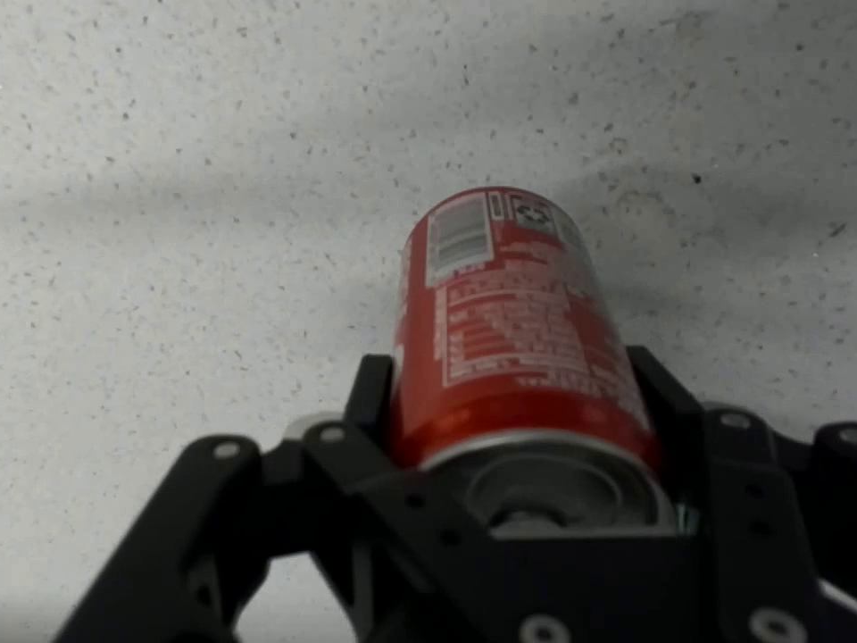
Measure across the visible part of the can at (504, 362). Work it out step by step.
Actual span ~ 5.0 cm
Endpoints: (397, 369), (626, 355)
Apparent span = sqrt((626 - 397)**2 + (369 - 355)**2) = 229 px
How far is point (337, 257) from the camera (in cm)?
26.8
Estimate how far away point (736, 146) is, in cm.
22.4
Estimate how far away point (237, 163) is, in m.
0.249
